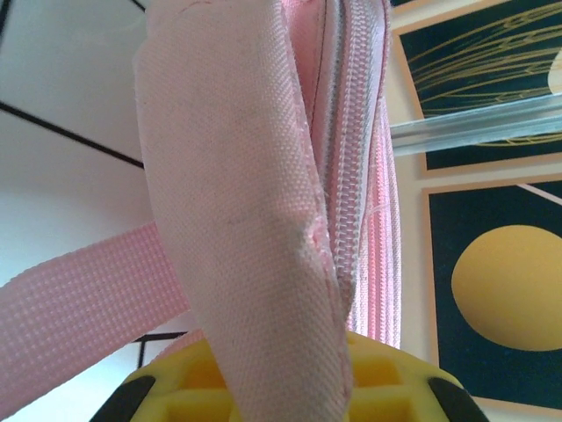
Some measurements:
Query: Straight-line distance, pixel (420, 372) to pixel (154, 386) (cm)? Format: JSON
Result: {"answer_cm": 4.8}
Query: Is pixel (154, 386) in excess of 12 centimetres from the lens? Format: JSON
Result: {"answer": false}
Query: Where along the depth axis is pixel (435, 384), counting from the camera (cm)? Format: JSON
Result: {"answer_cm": 5.9}
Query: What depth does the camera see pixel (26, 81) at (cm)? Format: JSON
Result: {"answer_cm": 15.4}
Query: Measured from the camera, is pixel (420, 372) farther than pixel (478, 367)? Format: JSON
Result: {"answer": false}
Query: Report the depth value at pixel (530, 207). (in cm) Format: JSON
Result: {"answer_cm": 51.8}
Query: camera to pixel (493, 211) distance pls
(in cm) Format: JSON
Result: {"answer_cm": 54.0}
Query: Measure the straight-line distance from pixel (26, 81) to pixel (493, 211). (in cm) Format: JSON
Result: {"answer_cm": 59.4}
